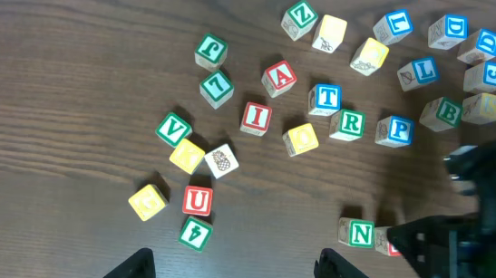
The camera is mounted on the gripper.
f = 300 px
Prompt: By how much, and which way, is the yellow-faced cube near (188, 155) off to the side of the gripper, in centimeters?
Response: Left: 5.1 cm

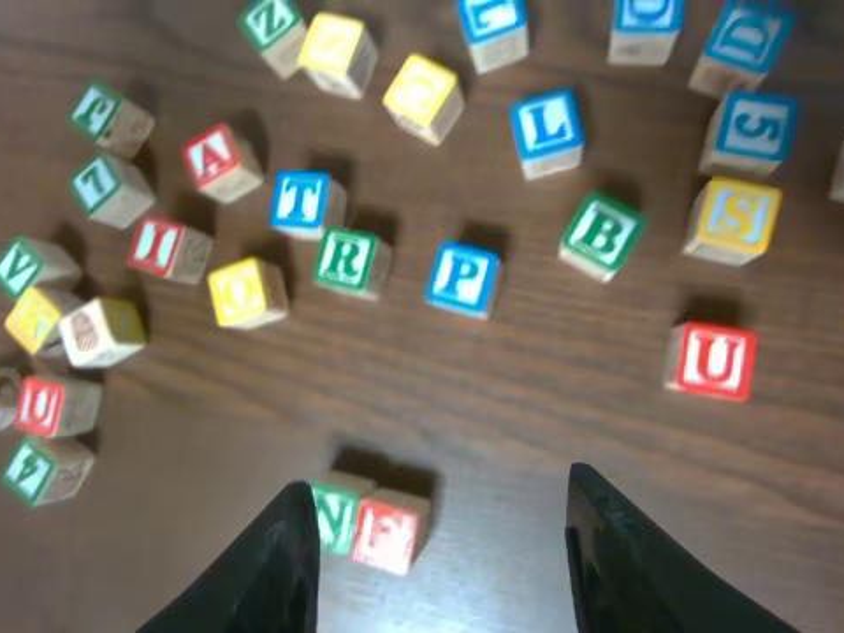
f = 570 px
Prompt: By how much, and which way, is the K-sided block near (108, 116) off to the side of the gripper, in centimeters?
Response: Left: 19.1 cm

